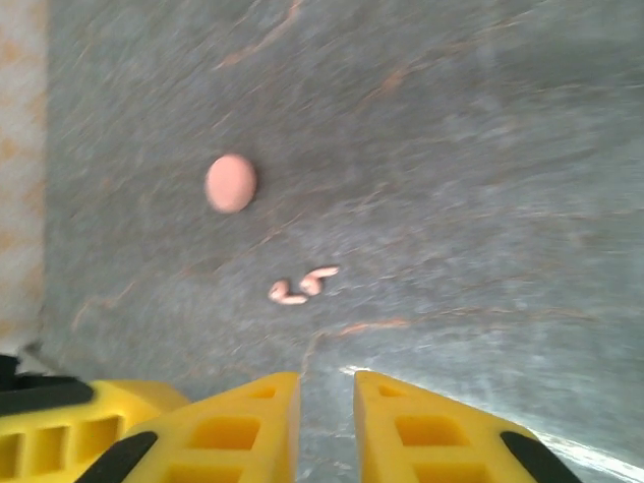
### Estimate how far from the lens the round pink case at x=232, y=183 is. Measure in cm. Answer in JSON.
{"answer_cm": 34}

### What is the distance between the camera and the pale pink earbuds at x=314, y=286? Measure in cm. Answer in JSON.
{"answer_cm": 31}

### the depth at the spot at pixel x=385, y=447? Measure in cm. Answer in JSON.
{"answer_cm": 6}

